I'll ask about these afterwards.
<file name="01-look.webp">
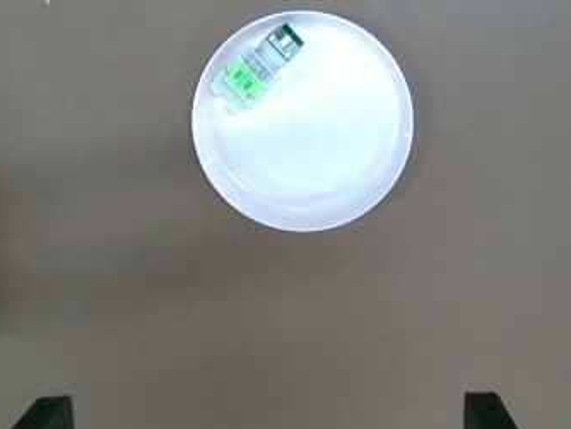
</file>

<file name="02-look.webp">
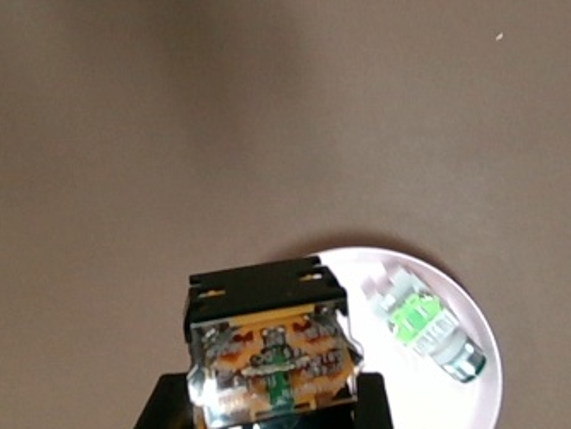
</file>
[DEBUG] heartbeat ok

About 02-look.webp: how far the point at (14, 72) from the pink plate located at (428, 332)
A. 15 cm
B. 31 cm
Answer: B.
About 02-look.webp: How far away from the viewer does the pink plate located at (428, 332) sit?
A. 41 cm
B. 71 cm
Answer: A.
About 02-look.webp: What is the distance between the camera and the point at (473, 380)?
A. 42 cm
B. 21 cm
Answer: A.
